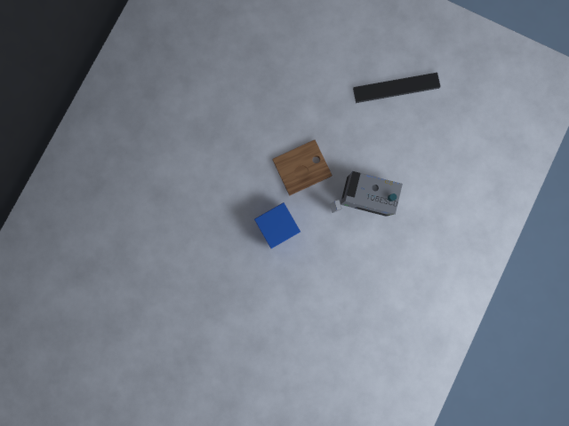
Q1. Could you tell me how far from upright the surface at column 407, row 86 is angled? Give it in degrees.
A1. Around 90 deg

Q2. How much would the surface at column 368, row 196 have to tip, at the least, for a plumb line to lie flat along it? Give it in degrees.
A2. Around 90 deg

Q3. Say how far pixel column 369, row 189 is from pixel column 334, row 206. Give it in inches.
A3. Around 2.7 inches

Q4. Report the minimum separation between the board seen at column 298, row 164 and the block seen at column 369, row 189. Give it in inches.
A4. Around 1.1 inches

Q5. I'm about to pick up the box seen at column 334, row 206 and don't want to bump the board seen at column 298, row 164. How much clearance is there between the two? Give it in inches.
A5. Around 1.9 inches

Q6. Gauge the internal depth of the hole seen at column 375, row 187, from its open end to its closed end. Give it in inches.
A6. Around 0.3 inches

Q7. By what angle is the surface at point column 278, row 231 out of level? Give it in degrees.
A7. Around 0 deg

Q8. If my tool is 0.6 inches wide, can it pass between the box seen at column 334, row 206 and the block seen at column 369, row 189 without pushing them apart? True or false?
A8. False

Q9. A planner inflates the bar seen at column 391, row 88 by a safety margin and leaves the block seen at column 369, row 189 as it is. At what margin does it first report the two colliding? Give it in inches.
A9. Around 5.8 inches

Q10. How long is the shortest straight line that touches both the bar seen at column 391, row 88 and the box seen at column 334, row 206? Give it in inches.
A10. Around 8.0 inches

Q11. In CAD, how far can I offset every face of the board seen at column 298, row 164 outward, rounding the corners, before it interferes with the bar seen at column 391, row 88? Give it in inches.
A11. Around 4.4 inches

